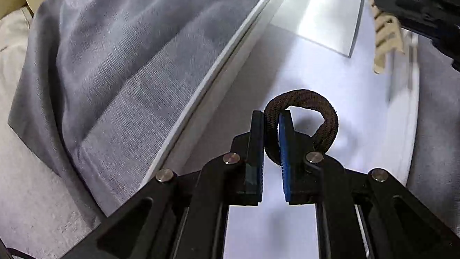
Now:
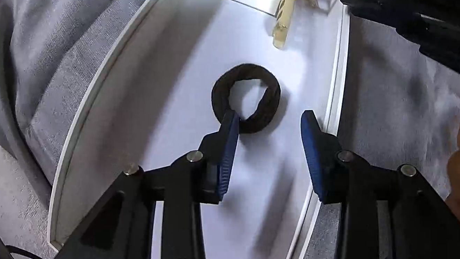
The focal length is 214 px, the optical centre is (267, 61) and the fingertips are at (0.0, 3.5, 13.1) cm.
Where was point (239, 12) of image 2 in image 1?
[312, 51]
